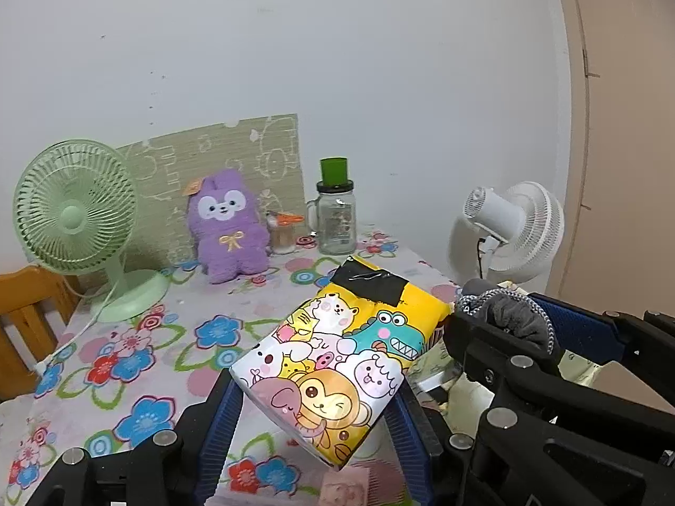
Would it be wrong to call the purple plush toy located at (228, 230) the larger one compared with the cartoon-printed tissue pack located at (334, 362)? no
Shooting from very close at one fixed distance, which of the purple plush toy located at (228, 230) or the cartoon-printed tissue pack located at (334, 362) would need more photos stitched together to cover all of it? the purple plush toy
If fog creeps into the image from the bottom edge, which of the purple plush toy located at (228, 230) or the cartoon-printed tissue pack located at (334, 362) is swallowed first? the cartoon-printed tissue pack
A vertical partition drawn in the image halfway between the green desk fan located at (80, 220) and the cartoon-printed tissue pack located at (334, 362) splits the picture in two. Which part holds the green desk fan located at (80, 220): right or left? left
